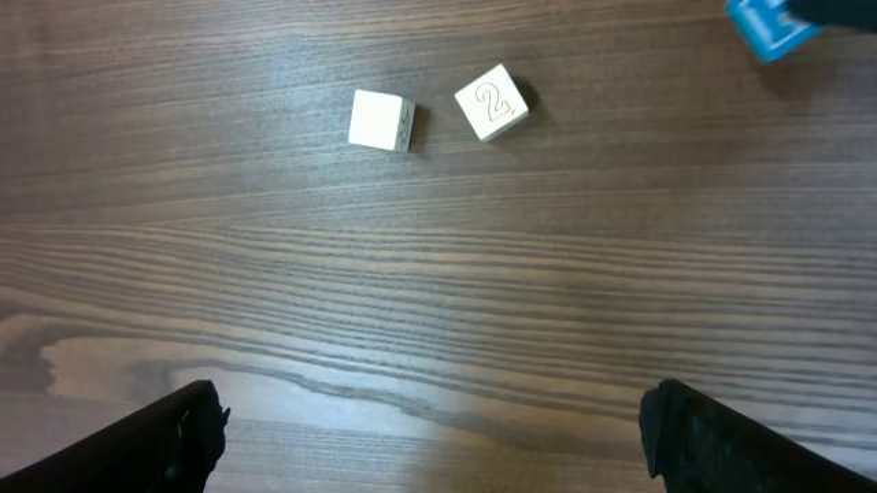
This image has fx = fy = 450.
> Which way should the end effector shift to line up with the plain cube at (381, 118), left or right?
left
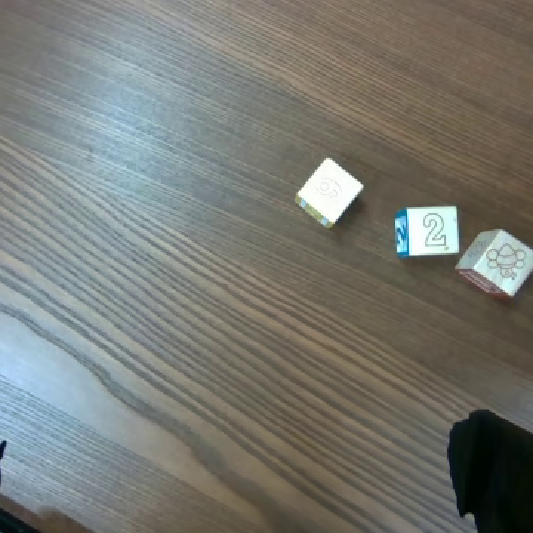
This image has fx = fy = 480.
> Which way should the end effector shift to line up with the plain cube at (427, 224), left or right?
right
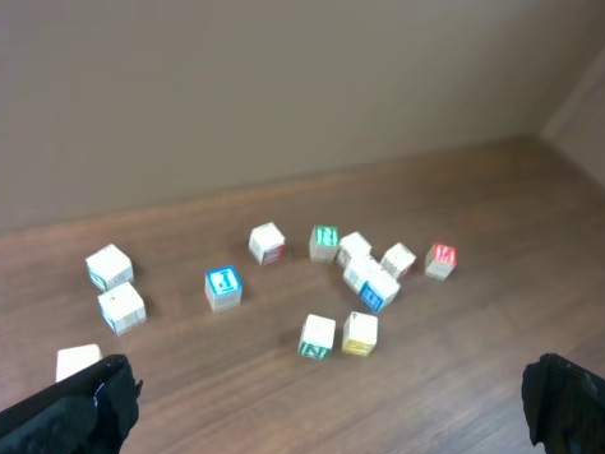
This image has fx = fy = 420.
> Which way should the end effector shift to line up with the cream cube at (107, 263), left or right?
left
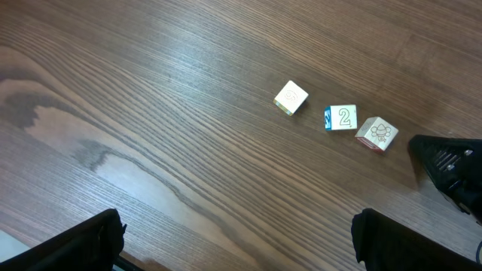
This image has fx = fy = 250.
> Which way should the end effector shift to line up with the plain cube at (291, 96), left or right?
right
